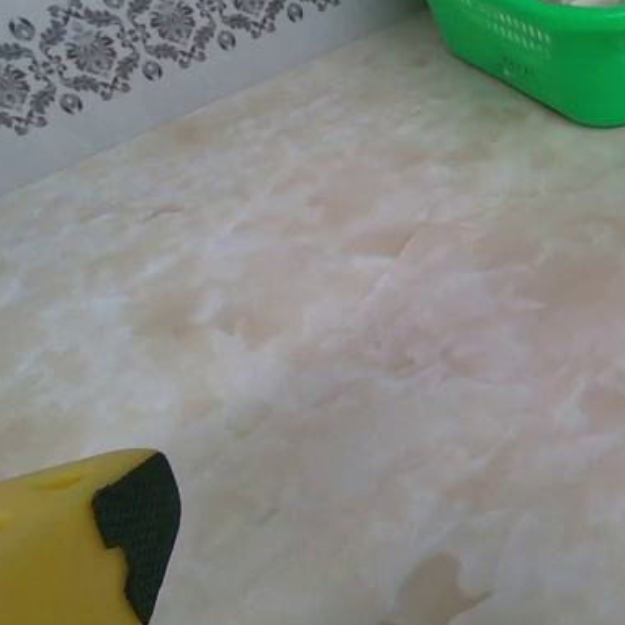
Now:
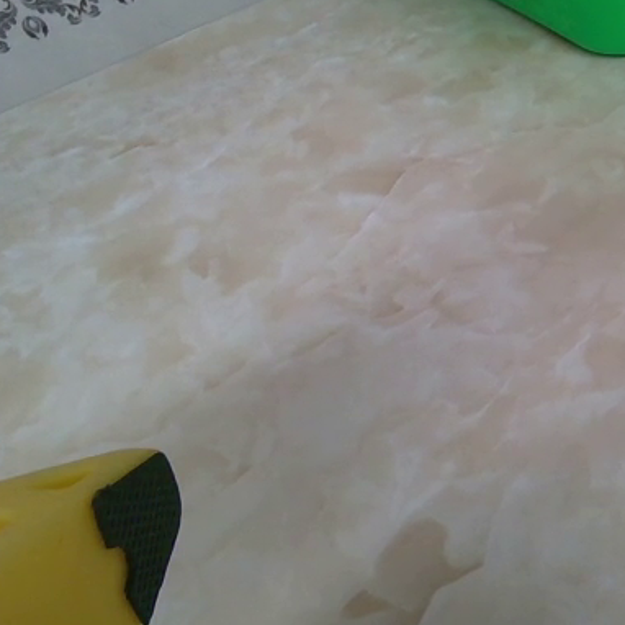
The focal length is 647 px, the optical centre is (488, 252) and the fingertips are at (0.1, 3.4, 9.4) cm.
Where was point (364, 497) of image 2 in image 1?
[383, 535]
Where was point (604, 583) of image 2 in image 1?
[602, 609]
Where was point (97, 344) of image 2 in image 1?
[133, 397]
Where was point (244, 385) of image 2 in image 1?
[271, 434]
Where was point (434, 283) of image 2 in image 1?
[442, 339]
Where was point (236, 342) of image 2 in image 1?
[262, 395]
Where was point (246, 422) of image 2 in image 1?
[273, 469]
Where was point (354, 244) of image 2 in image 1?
[368, 303]
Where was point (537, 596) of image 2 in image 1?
[542, 622]
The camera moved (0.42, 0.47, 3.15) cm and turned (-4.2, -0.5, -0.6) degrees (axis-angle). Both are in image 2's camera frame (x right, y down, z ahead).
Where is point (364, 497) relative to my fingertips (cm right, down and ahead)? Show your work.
In image 1: (383, 535)
Lens distortion: small
Without the rotation = (383, 535) rotated by (4.2, 0.5, 0.6) degrees = (389, 479)
Parallax in x = 389 - 364 = 25 px
Pixels from centre = 389 - 488 = -99 px
Depth = (focal length * move right - pixels from centre * move ahead) / parallax = (647 * 0.42 - (-99) * 3.15) / 25 = (271.74 - (-311.85)) / 25 = 583.59 / 25 = 23.3 cm
Right of the camera = (x - centre x) * depth / focal length = (364 - 488) * 23.3 / 647 = -4.5 cm
Down from the camera = (y - centre y) * depth / focal length = (497 - 252) * 23.3 / 647 = 8.8 cm
From the fingertips = (right, down, depth) - fingertips = (-4.5, 8.8, 23.3) - (0.1, 3.4, 9.4) = (-4.6, 5.4, 13.9) cm
Would the fingertips close on that exact spot? no
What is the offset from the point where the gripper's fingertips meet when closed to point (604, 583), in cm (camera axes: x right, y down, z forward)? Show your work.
In image 1: (602, 609)
Lens distortion: small
Without the rotation = (602, 609) rotated by (4.2, 0.5, 0.6) degrees = (600, 551)
Parallax in y = 551 - 583 = -32 px
Pixels from centre = 551 - 252 = 299 px
Depth = (focal length * move down - pixels from centre * move ahead) / parallax = (647 * 0.47 - 299 * 3.15) / (-32) = (304.09 - 941.85) / (-32) = -637.76 / (-32) = 19.9 cm
Right of the camera = (x - centre x) * depth / focal length = (604 - 488) * 19.9 / 647 = 3.6 cm
Down from the camera = (y - centre y) * depth / focal length = (583 - 252) * 19.9 / 647 = 10.2 cm
From the fingertips = (right, down, depth) - fingertips = (3.6, 10.2, 19.9) - (0.1, 3.4, 9.4) = (3.5, 6.8, 10.5) cm
Would the fingertips close on that exact spot? no
